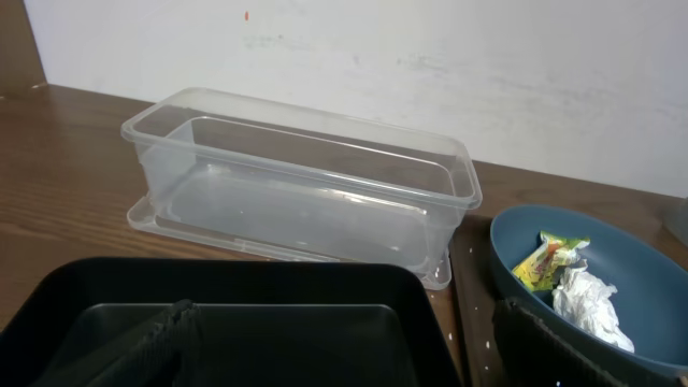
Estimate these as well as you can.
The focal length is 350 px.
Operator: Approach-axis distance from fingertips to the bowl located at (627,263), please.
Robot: Around 234mm
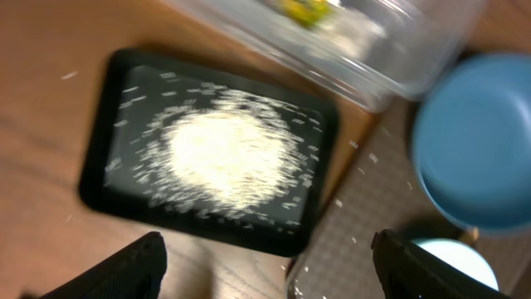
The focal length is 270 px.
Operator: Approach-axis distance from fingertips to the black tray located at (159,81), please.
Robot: Around 264mm
